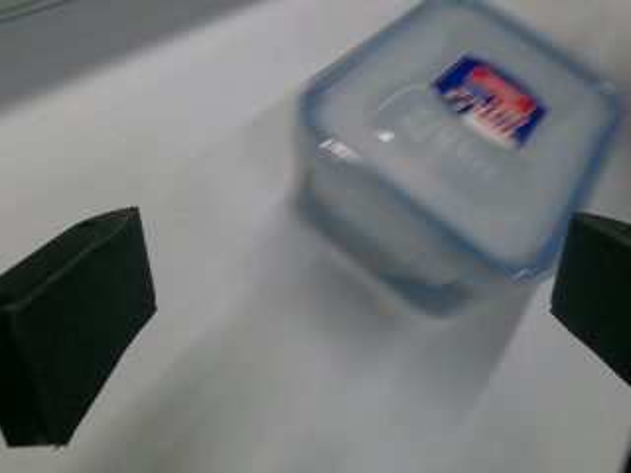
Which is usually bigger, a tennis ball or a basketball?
A basketball is bigger than a tennis ball.
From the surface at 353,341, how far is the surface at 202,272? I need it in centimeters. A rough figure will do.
6
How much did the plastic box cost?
I can't tell from the photo.
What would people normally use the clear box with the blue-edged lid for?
It is normally used for storing food and keeping it fresh.
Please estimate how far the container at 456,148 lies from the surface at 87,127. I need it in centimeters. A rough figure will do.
14
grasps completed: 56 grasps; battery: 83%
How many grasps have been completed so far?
56 grasps.
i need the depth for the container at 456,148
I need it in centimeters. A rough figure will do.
13
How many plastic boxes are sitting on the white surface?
There is one plastic box.
